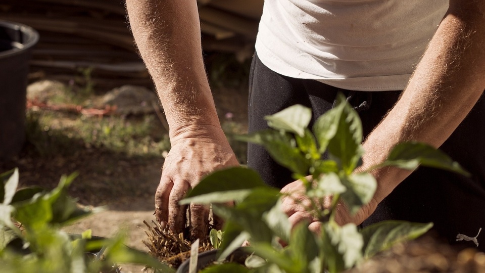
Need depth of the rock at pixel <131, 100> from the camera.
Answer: ~277.8 centimeters
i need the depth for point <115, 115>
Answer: ~270.6 centimeters
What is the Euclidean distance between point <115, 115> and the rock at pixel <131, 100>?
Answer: ~10.0 centimeters
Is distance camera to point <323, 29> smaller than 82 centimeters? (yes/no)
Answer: no
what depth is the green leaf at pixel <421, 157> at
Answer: ~92.2 centimeters
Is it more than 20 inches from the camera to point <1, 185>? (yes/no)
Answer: yes
